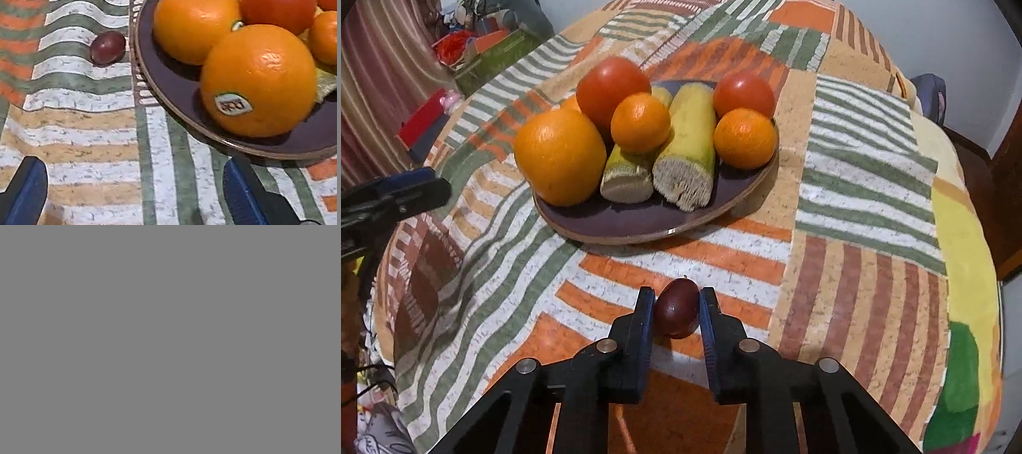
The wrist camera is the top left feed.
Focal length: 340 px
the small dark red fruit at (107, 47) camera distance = 22 cm
